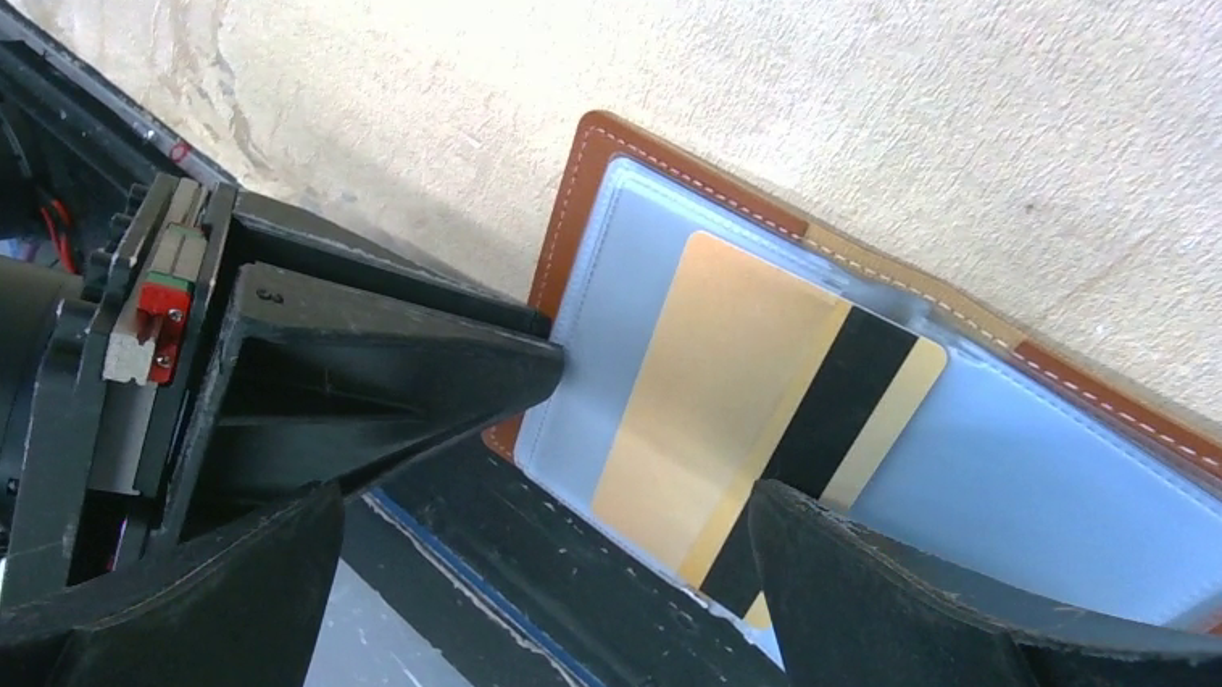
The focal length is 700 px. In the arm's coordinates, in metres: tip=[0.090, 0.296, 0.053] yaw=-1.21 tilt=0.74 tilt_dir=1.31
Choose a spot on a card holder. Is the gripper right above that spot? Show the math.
Card holder: at (1039, 481)
Where the gripper would land: (636, 433)
Gap right in the image ≈ 0.083 m
Gap up in the image ≈ 0.014 m, after correcting for the viewing angle (in raw pixels, the point is below the landing spot)
Image right, in the arm's axes = (cos(yaw), sin(yaw)) = (cos(-1.21), sin(-1.21)) = (0.353, -0.936)
Image up, in the arm's axes = (-sin(yaw), cos(yaw)) = (0.936, 0.353)
Move = gap right · image right + gap up · image up = 0.083 · (0.353, -0.936) + 0.014 · (0.936, 0.353) = (0.042, -0.073) m
Goal = tip + move = (0.090, 0.296) + (0.042, -0.073) = (0.132, 0.223) m
Length of the move = √(0.042² + (-0.073)²) = 0.084 m
Lined up (within 0.02 m)? 0.084 ≥ 0.02, so no
